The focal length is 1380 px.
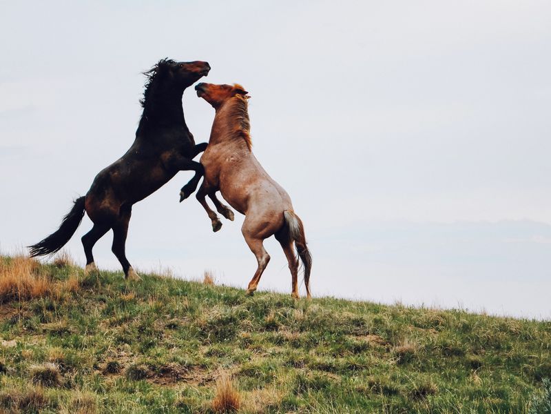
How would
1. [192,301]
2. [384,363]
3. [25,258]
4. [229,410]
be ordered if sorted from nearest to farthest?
[229,410]
[384,363]
[192,301]
[25,258]

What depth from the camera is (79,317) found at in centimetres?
2280

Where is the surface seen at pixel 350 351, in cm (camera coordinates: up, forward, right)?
(-213, 2041, 110)

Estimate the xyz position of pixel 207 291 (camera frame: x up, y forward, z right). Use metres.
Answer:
(-1.52, 25.02, -1.23)

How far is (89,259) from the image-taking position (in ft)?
87.1

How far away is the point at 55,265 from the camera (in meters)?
27.9

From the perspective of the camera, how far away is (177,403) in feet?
54.3

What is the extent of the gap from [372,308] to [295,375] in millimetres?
7044

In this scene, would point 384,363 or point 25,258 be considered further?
point 25,258

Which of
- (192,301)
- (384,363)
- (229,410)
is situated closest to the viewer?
(229,410)

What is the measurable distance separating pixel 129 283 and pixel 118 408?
9524 millimetres

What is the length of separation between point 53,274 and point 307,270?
5406 mm

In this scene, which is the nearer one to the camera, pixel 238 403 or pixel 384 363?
pixel 238 403

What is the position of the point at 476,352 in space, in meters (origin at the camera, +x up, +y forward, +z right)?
(-2.23, 21.17, 3.07)

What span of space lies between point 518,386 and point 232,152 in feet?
26.1

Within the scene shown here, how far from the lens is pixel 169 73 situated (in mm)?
25594

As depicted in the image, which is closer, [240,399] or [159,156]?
[240,399]

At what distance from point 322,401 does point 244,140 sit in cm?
919

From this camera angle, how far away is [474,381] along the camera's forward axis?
18484 millimetres

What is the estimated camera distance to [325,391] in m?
17.4

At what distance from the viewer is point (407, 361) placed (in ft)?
65.5

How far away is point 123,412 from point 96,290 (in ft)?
30.3

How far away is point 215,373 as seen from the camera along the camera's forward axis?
1850 centimetres
